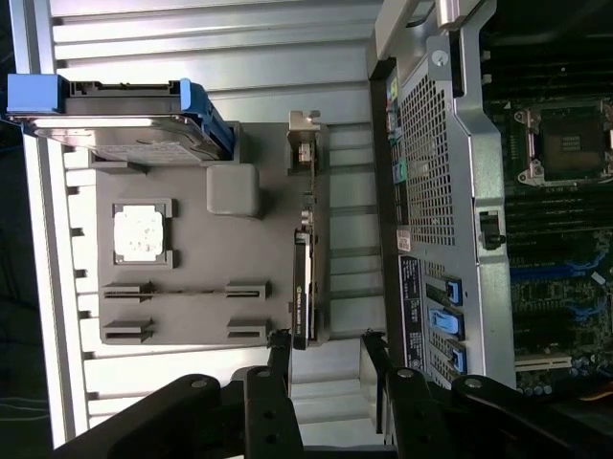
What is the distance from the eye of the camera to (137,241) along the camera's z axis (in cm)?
33.6

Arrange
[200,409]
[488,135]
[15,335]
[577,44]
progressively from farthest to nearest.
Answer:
1. [15,335]
2. [577,44]
3. [488,135]
4. [200,409]

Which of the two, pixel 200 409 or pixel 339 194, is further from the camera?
pixel 339 194

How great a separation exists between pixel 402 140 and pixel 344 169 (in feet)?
0.23

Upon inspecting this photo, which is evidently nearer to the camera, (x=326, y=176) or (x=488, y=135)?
(x=488, y=135)

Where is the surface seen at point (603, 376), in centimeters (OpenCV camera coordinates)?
(27.7, 13.2, 34.6)

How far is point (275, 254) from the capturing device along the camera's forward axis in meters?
0.35

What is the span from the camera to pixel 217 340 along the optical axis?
354 mm

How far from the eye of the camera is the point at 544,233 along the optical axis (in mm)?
341

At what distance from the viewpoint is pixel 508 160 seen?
340 mm

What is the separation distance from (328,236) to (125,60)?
25.6 centimetres

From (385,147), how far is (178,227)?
0.20 meters

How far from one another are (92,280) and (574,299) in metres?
0.45

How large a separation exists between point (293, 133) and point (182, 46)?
0.637 ft

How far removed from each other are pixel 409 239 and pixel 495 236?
0.12m

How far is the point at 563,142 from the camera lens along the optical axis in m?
0.34

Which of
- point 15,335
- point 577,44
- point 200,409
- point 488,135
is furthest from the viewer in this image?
point 15,335

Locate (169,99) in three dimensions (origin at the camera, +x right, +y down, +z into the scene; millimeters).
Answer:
(-74, -73, 202)

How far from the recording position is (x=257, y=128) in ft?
1.15

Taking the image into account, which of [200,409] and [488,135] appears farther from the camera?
[488,135]

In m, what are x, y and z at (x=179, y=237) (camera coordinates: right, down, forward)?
(-0.118, 0.003, 0.352)

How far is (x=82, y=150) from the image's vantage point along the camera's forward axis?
0.36 meters

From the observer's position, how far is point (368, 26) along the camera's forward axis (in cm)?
35.4
